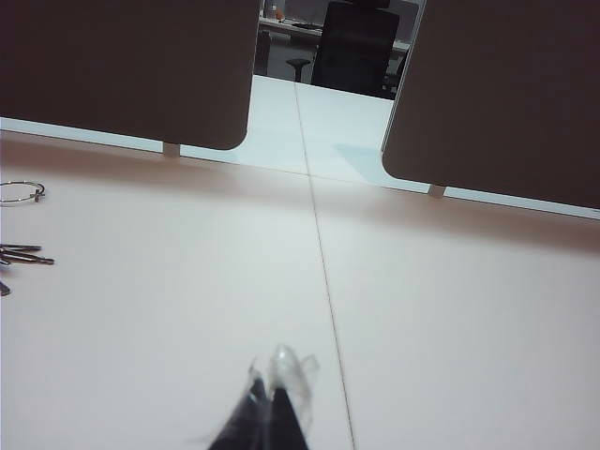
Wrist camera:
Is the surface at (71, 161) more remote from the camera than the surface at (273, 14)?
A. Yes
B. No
B
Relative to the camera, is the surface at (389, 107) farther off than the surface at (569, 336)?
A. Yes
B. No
A
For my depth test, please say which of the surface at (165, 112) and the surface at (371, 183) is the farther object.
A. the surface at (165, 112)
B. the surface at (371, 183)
B
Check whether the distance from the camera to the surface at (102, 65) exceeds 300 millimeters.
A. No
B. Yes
B
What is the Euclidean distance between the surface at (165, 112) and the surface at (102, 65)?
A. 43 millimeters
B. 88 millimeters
B
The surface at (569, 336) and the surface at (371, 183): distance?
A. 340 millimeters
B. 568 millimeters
A
